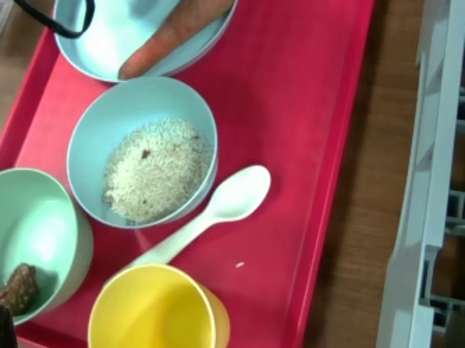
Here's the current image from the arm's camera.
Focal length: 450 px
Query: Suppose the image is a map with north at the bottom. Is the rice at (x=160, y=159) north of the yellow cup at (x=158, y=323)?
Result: No.
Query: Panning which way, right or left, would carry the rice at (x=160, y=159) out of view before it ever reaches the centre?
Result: Right.
